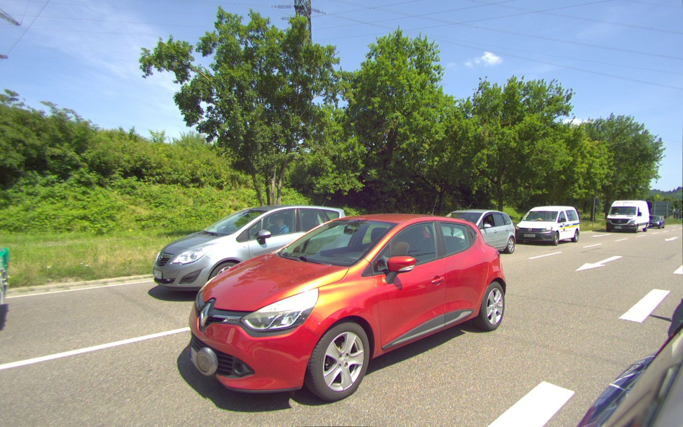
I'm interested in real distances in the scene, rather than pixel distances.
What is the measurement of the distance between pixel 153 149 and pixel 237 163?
43.8ft

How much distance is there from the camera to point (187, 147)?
23899mm

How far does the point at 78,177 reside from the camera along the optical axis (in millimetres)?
16489

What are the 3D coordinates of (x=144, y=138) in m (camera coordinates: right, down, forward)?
(-12.79, -4.52, 23.46)

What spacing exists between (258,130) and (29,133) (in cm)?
1050

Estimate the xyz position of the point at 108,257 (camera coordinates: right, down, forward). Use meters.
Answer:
(-5.24, 1.05, 8.09)

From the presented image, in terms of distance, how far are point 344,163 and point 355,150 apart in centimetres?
137

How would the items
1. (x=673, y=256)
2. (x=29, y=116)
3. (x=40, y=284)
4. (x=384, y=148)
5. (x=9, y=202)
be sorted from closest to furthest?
(x=40, y=284) < (x=673, y=256) < (x=9, y=202) < (x=29, y=116) < (x=384, y=148)

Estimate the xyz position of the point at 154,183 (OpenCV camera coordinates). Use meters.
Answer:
(-10.48, -1.46, 20.35)

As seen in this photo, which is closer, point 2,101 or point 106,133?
point 2,101

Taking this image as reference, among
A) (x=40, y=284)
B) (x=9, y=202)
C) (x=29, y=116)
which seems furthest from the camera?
(x=29, y=116)

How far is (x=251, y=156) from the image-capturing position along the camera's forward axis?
40.1 feet

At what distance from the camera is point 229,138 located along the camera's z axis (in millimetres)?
11486

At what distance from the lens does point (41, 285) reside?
671 centimetres

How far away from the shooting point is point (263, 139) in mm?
12113

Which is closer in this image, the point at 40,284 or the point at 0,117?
the point at 40,284

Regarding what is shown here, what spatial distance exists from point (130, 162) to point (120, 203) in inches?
159

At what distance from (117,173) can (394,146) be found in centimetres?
1943

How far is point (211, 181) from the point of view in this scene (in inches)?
883

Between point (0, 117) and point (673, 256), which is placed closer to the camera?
point (673, 256)

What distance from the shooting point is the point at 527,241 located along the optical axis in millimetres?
17115

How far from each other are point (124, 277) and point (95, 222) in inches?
335

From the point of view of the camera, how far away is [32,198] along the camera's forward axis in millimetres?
15120
